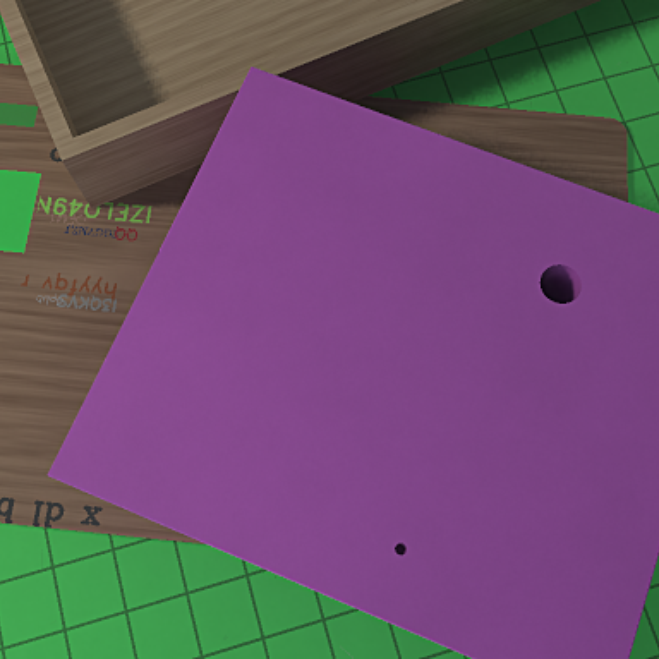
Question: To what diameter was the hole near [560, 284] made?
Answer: 0.6 inches

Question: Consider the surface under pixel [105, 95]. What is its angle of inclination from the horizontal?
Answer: 0°

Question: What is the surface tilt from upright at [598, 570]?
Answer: 90°

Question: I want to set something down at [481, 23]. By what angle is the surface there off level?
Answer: 90°

